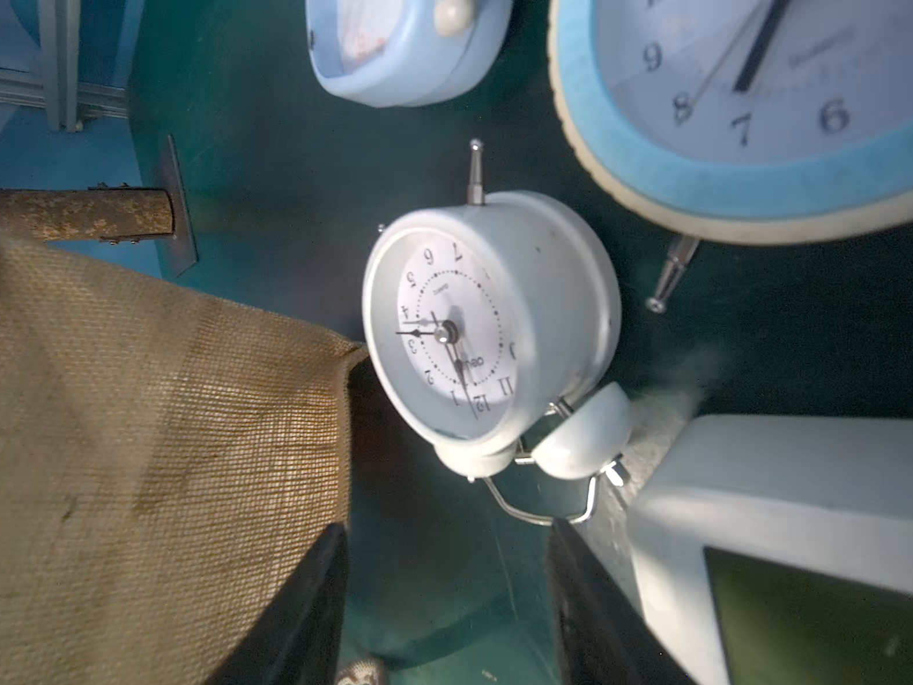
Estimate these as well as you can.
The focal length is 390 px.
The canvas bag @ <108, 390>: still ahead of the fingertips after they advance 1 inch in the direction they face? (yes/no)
Yes.

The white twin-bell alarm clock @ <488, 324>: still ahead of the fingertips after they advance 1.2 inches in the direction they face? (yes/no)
Yes.

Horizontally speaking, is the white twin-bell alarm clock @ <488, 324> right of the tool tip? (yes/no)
Yes.

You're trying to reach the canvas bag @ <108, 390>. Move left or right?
Pretty sure it's left.

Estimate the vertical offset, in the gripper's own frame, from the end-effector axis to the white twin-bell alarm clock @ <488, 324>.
Move 1.6 inches up.

